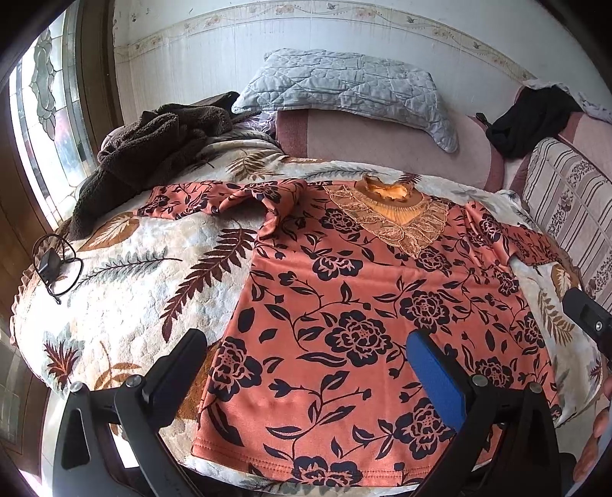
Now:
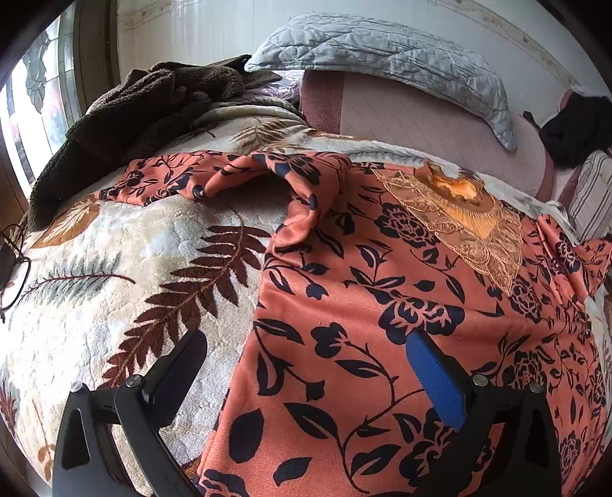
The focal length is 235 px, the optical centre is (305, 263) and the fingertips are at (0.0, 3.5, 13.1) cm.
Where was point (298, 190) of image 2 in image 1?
[268, 207]
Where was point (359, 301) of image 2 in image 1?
[301, 259]
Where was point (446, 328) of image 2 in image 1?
[352, 271]
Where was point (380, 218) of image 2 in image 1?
[323, 218]
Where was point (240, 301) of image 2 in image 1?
[242, 265]
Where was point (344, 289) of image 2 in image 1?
[293, 253]
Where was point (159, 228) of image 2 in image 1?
[193, 231]
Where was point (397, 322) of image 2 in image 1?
[322, 268]
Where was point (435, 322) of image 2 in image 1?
[344, 268]
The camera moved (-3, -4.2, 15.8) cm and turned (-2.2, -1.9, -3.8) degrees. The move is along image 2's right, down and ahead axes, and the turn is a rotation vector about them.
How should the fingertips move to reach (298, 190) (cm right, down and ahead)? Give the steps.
Same point in image 1: (268, 207)
Lens distortion: too large to triangulate
Depth by eye ≈ 15.0 cm
Right of the camera = (x - centre x) * depth / focal length = (298 - 305) * 15.0 / 235 = -0.4 cm
Down from the camera = (y - centre y) * depth / focal length = (190 - 263) * 15.0 / 235 = -4.7 cm
Offset = (right, down, depth) - fingertips = (-0.4, -4.7, 15.0) - (0.0, 3.5, 13.1) = (-0.4, -8.2, 1.9) cm
Between the fingers? no
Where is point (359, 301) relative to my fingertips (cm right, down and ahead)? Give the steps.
Same point in image 1: (301, 259)
Lens distortion: small
Without the rotation = (301, 259) rotated by (2.2, 1.9, 3.8) degrees = (309, 250)
Disparity in y = 250 - 301 = -51 px
Pixels from centre = 250 - 263 = -13 px
Depth = (focal length * move down - pixels from centre * move ahead) / disparity = (235 * (-4.2) - (-13) * 15.8) / (-51) = (-987 - (-205.4)) / (-51) = -781.6 / (-51) = 15.3 cm
Right of the camera ≈ 3.6 cm
Down from the camera ≈ 2.6 cm
Offset = (right, down, depth) - fingertips = (3.6, 2.6, 15.3) - (0.0, 3.5, 13.1) = (3.6, -0.9, 2.2) cm
Between the fingers? no
